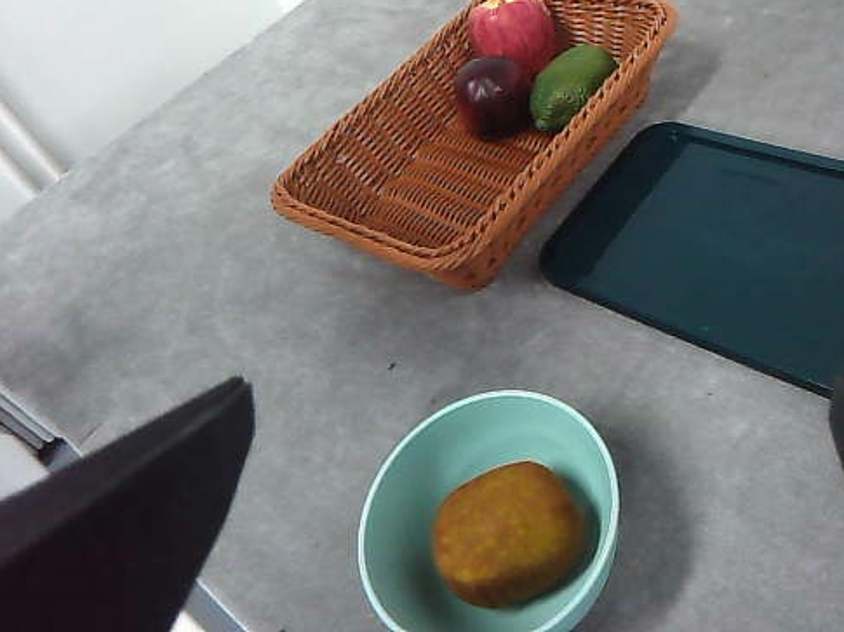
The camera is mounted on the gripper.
Side to side, the width of the golden oval fruit is about 6.6 centimeters.
Checking the basket against the golden oval fruit, the farther from the camera turns out to be the basket.
A straight line from the golden oval fruit near (512, 533) to the table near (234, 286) would be 33.2 centimeters long.
The photo places the table at a depth of 58.3 centimeters.
